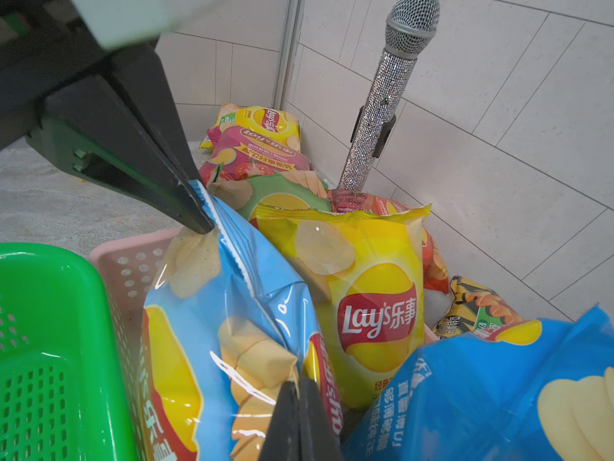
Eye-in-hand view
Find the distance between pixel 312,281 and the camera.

16.5 centimetres

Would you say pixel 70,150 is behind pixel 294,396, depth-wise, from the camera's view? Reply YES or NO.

YES

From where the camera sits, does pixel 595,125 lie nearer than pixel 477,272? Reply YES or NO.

YES

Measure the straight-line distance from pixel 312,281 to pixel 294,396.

8.9 centimetres

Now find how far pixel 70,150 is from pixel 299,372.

13.7 centimetres

